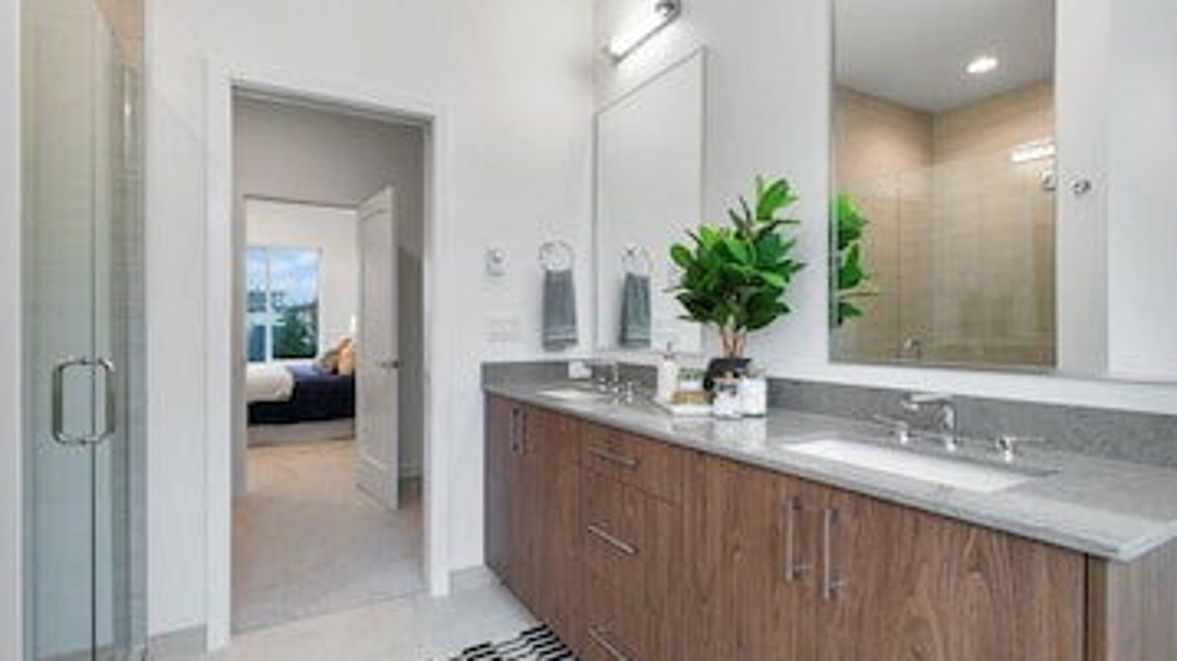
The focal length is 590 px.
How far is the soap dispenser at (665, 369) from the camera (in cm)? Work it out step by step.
Edges: (668, 341), (666, 404)
Physical size ~ 20.7 cm
Size in the image = sqrt((668 - 666)**2 + (404 - 341)**2) = 63 px
Distance = focal length * physical size / size in the image = 590 * 20.7 / 63 = 193.9 cm
